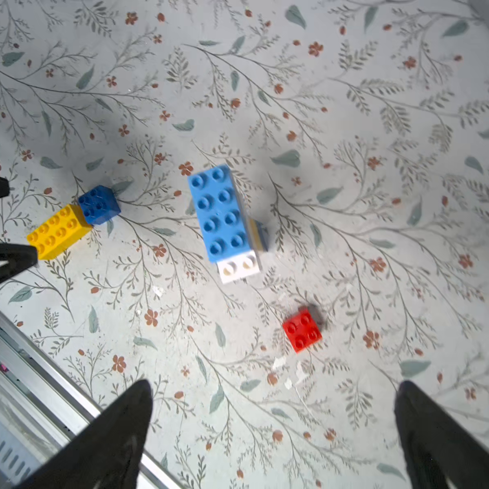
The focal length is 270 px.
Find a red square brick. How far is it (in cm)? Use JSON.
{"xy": [301, 329], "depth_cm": 28.6}
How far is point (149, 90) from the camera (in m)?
0.338
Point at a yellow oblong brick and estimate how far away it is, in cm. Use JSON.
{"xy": [58, 230], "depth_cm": 31.5}
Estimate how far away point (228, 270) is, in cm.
21.4
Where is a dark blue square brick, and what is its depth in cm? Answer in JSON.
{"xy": [99, 204], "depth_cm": 31.4}
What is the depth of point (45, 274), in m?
0.336
